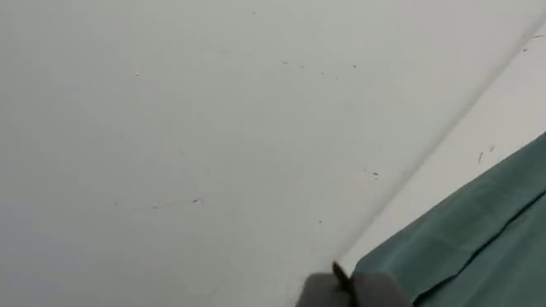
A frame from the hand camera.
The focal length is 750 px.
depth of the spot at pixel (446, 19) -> Roughly 31.4 in from the viewpoint.
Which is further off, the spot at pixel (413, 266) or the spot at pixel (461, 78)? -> The spot at pixel (461, 78), by depth.
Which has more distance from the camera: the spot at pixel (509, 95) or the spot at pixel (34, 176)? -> The spot at pixel (34, 176) is farther.
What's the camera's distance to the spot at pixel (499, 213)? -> Looks like 22.0 in.
